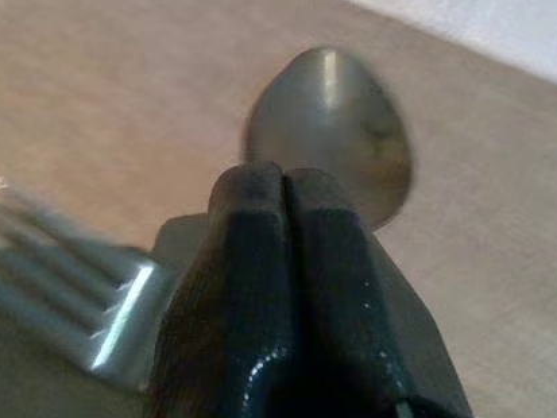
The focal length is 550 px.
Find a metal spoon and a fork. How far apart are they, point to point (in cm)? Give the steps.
Metal spoon: pixel (325, 117), depth ≈ 15.6 cm
Fork: pixel (91, 294), depth ≈ 12.7 cm
Gap in the image plane ≈ 7.3 cm
Depth gap = 15.6 − 12.7 = 2.9 cm
Distance = √(gap in the image plane² + depth gap²) = √(7.3² + 2.9²) = 7.9 cm
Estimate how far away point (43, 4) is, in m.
0.208
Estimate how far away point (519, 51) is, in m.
0.182
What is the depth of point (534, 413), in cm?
10.8
